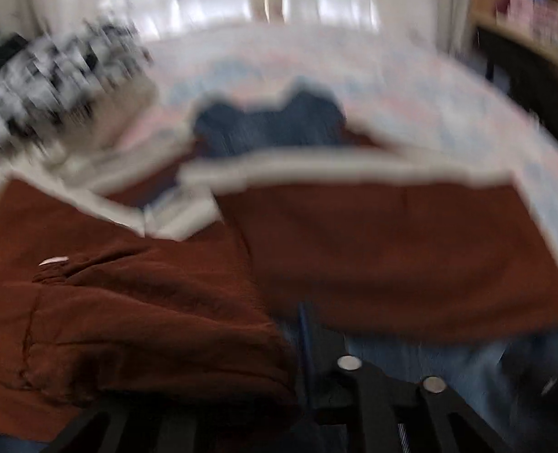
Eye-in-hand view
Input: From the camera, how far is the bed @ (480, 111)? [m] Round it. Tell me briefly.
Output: 0.42 metres, roughly.
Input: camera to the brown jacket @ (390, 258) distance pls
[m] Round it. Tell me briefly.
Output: Around 0.18 metres.
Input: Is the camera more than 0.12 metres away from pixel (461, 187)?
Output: Yes.
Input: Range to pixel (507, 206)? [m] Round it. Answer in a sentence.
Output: It's 0.23 metres away.
